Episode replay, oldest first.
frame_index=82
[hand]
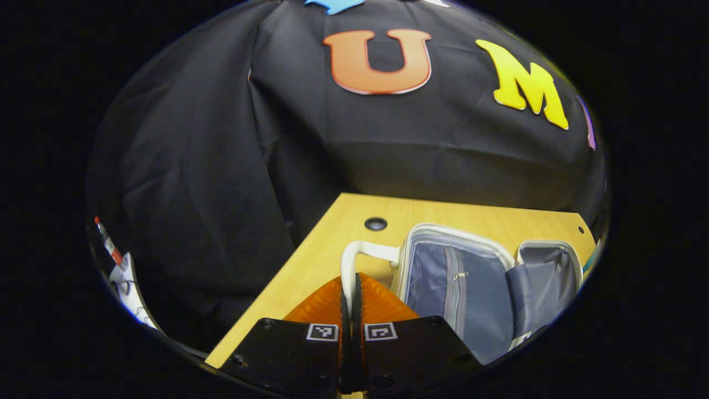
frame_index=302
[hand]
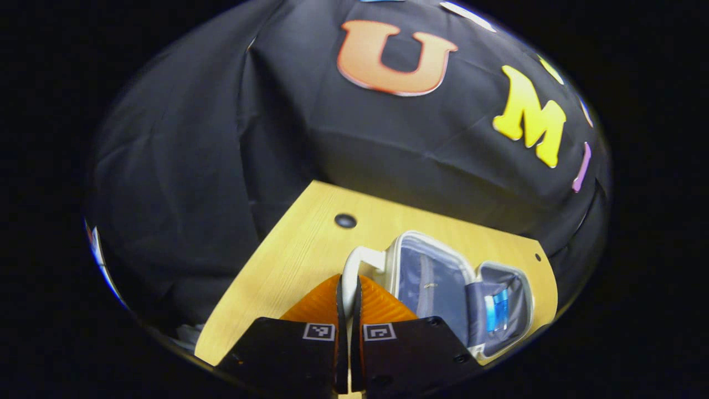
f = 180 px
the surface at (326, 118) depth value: 37.7 centimeters
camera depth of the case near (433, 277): 22.3 centimeters
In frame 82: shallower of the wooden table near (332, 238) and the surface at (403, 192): the wooden table near (332, 238)
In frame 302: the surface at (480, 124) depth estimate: 32.2 centimeters
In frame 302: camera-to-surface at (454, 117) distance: 33.3 centimeters
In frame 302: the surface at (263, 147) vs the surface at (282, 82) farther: the surface at (263, 147)
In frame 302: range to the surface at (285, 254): 27.4 centimeters
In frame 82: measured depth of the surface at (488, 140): 31.8 centimeters
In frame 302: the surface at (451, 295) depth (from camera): 21.0 centimeters
